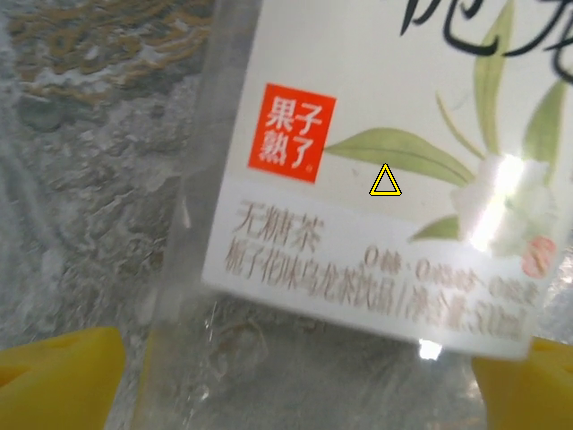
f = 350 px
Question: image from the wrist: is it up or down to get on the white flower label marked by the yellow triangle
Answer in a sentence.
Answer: In my own camera frame, to point at the white flower label marked by the yellow triangle I have to go up.

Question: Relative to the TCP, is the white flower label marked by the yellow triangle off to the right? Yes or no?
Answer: yes

